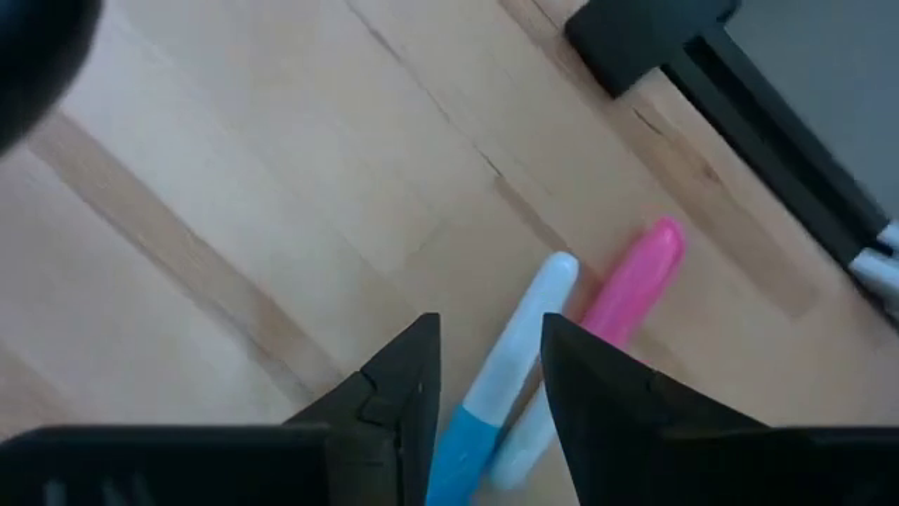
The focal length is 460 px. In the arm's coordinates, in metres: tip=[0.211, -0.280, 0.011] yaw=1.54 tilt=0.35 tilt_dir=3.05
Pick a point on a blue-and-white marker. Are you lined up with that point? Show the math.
Blue-and-white marker: pixel (493, 383)
Spot straight below the gripper: (485, 323)
Offset right in the picture: about 0.001 m
Offset up in the picture: about -0.016 m
Picture right, in the arm's axes = (cos(yaw), sin(yaw)) = (cos(1.54), sin(1.54)) = (0.031, 1.000)
Picture up, in the arm's axes = (-sin(yaw), cos(yaw)) = (-1.000, 0.031)
Move = offset right * picture right + offset up * picture up = 0.001 * (0.031, 1.000) + (-0.016) * (-1.000, 0.031) = (0.016, 0.001) m
Target = tip + move = (0.211, -0.280) + (0.016, 0.001) = (0.227, -0.279) m
Length of the move = sqrt(0.016^2 + 0.001^2) = 0.016 m
Lined up (within 0.02 m)? 0.016 < 0.02, so yes
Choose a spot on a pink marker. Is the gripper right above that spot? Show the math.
Pink marker: pixel (632, 281)
Spot straight below the gripper: (485, 323)
Offset right in the picture: about 0.043 m
Offset up in the picture: about 0.012 m
Picture right, in the arm's axes = (cos(yaw), sin(yaw)) = (cos(1.54), sin(1.54)) = (0.031, 1.000)
Picture up, in the arm's axes = (-sin(yaw), cos(yaw)) = (-1.000, 0.031)
Move = offset right * picture right + offset up * picture up = 0.043 * (0.031, 1.000) + 0.012 * (-1.000, 0.031) = (-0.011, 0.043) m
Target = tip + move = (0.211, -0.280) + (-0.011, 0.043) = (0.200, -0.237) m
Length of the move = sqrt((-0.011)^2 + 0.043^2) = 0.044 m
Lined up (within 0.02 m)? 0.044 >= 0.02, so no
